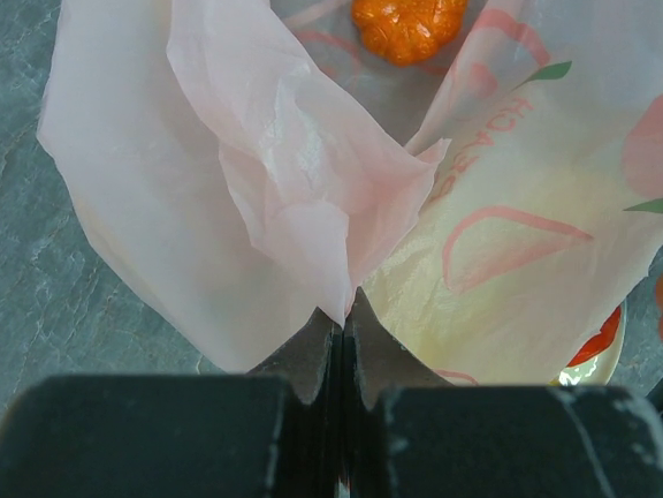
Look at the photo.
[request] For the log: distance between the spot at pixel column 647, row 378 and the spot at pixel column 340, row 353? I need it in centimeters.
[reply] about 38.7 cm
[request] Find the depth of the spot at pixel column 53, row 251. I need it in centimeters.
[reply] about 33.6 cm
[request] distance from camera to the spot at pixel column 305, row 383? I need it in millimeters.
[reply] about 76 mm
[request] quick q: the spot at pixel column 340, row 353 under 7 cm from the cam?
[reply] no
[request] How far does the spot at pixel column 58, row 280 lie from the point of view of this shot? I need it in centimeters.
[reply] about 33.7 cm
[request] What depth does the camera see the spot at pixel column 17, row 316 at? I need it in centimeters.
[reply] about 33.6 cm
